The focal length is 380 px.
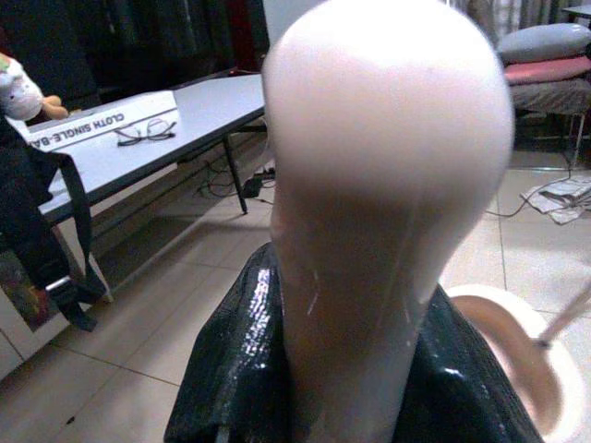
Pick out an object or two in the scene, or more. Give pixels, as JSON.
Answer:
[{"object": "broom handle", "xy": [388, 185]}]

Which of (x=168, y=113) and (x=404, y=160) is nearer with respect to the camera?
(x=404, y=160)

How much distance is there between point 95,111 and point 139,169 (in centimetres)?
46.1

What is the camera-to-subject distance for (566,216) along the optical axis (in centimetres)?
133.2

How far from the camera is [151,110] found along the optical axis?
1026mm

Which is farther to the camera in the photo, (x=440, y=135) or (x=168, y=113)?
(x=168, y=113)

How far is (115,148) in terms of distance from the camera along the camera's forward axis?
0.792 meters

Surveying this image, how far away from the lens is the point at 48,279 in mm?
448

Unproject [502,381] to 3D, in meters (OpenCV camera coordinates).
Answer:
(0.035, 0.027, 0.064)

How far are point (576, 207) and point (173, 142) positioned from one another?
1.404m

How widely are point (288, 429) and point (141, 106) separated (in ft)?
3.583

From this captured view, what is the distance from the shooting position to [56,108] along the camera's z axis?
0.587m

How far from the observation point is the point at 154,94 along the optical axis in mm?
1055

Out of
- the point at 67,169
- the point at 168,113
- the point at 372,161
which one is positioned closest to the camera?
the point at 372,161

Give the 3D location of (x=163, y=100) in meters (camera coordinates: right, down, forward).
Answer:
(-0.372, -0.343, 1.057)

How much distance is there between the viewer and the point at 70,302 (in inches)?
18.16

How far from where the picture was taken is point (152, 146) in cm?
75.0

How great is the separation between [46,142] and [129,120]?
0.201 m
